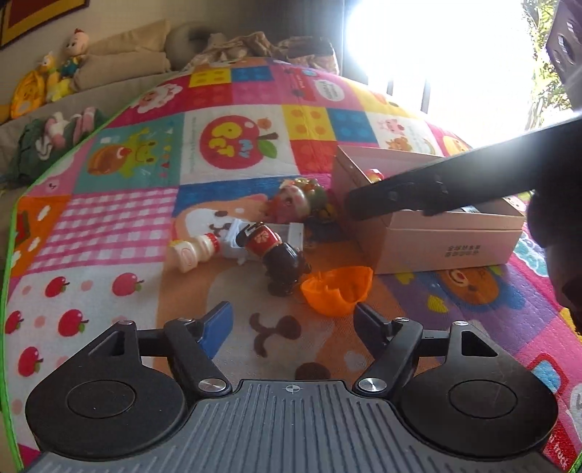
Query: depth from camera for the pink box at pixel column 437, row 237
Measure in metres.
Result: It's about 0.225 m away.
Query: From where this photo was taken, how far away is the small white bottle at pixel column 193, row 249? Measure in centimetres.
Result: The small white bottle at pixel column 193, row 249 sits about 23.2 cm away.
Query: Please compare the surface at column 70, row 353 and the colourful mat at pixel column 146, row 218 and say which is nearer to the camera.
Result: Going with the surface at column 70, row 353.
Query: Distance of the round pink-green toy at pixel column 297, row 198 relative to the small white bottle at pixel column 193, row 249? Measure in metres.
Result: About 0.124 m.
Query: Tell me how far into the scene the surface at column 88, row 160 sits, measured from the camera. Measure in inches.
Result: About 15.0 in.
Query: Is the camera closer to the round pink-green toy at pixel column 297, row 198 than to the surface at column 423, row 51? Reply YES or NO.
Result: YES
